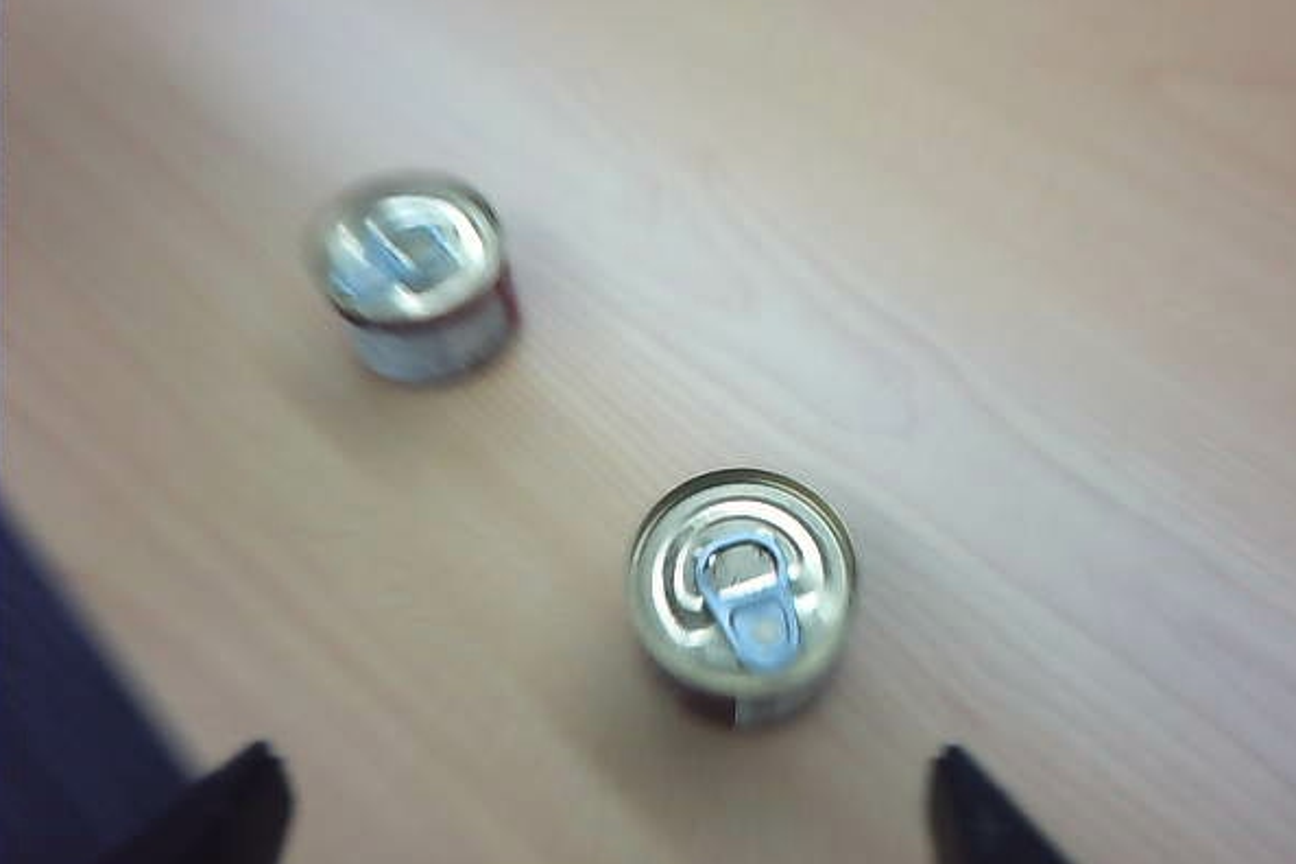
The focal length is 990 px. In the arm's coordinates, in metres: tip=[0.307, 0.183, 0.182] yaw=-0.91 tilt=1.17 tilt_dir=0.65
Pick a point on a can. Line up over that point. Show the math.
Can: at (742, 564)
Spot straight below the gripper: below the picture
Error right in the picture ≈ 0.020 m
Error up in the picture ≈ 0.077 m
Picture right, in the arm's axes = (cos(yaw), sin(yaw)) = (cos(-0.91), sin(-0.91)) = (0.614, -0.790)
Picture up, in the arm's axes = (-sin(yaw), cos(yaw)) = (0.790, 0.614)
Move = error right · picture right + error up · picture up = 0.020 · (0.614, -0.790) + 0.077 · (0.790, 0.614) = (0.073, 0.031) m
New position = tip + move = (0.307, 0.183) + (0.073, 0.031) = (0.380, 0.214) m
Distance to move = √(0.073² + 0.031²) = 0.079 m
Lined up already (within 0.02 m)? 0.079 ≥ 0.02, so no
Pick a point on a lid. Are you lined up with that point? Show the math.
Lid: at (409, 247)
Spot straight below the gripper: below the picture
Error right in the picture ≈ -0.077 m
Error up in the picture ≈ 0.175 m
Picture right, in the arm's axes = (cos(yaw), sin(yaw)) = (cos(-0.91), sin(-0.91)) = (0.614, -0.790)
Picture up, in the arm's axes = (-sin(yaw), cos(yaw)) = (0.790, 0.614)
Move = error right · picture right + error up · picture up = -0.077 · (0.614, -0.790) + 0.175 · (0.790, 0.614) = (0.091, 0.168) m
New position = tip + move = (0.307, 0.183) + (0.091, 0.168) = (0.398, 0.351) m
Distance to move = √(0.091² + 0.168²) = 0.191 m
Lined up (within 0.02 m)? 0.191 ≥ 0.02, so no
